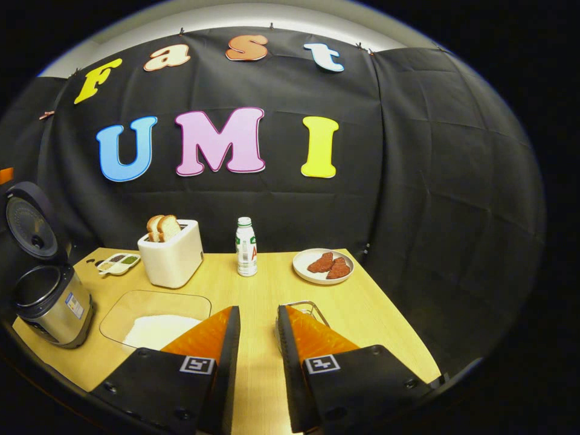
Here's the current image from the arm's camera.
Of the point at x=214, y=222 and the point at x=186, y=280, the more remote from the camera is the point at x=214, y=222.
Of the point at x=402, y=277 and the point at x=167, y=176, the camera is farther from the point at x=402, y=277.
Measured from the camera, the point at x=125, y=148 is 54.9 centimetres away.
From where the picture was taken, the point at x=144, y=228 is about 67.0 centimetres away.
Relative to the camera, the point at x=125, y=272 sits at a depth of 44.8 centimetres.
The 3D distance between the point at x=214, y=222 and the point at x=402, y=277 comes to 94.3 centimetres.
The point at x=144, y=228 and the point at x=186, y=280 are 40.9 centimetres apart.
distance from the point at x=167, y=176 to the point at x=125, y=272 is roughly 44.9 centimetres
